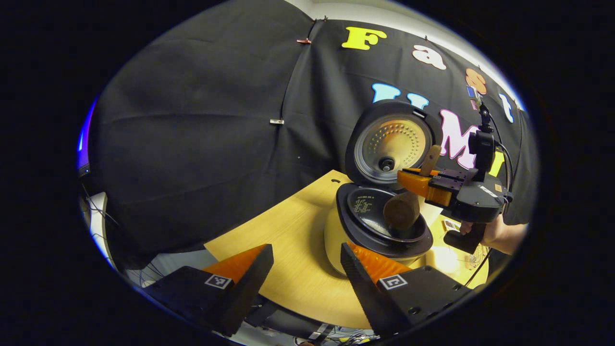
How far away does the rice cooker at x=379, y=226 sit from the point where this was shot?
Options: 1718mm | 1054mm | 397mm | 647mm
397mm
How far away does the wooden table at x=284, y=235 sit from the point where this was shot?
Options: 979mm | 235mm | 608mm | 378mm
378mm
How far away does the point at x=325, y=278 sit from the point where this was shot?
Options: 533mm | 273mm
273mm
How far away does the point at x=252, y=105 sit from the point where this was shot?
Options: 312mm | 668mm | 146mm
668mm
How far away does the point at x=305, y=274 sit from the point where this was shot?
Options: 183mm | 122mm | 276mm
276mm
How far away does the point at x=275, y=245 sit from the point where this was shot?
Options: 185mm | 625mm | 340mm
340mm
